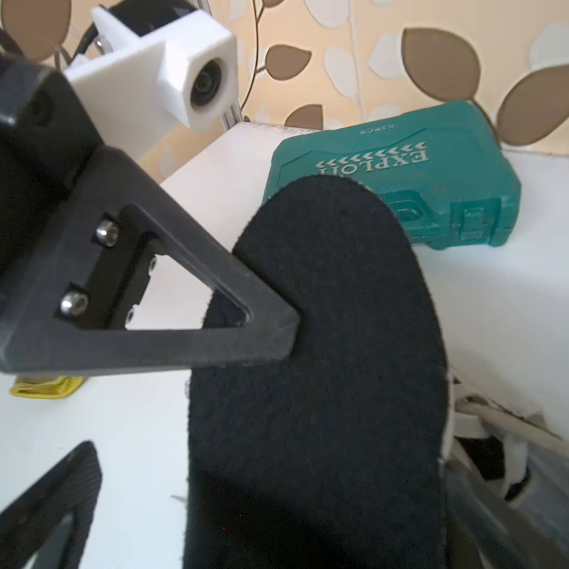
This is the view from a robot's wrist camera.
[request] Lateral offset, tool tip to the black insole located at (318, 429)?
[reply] Roughly 20 millimeters to the right.
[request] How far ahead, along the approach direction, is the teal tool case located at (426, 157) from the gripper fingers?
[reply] 297 millimeters from the fingertips.
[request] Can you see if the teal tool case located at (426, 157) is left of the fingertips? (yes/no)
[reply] No
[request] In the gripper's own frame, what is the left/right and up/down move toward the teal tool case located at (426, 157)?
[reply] Move the gripper 189 millimeters to the right and 46 millimeters up.
